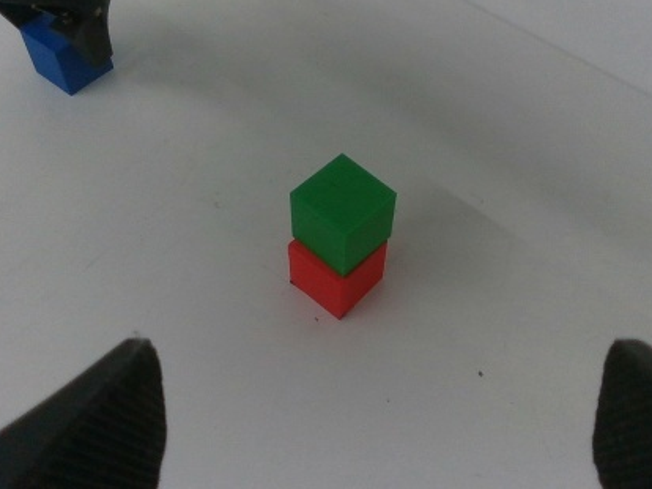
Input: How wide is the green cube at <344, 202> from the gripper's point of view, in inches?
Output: Just about 2.6 in.
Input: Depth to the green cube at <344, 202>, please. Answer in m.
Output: I'd estimate 0.452 m.
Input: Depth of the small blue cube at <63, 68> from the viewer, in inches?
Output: About 24.1 in from the camera.
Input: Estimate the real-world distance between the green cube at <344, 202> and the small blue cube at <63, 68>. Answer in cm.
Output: About 30.9 cm apart.
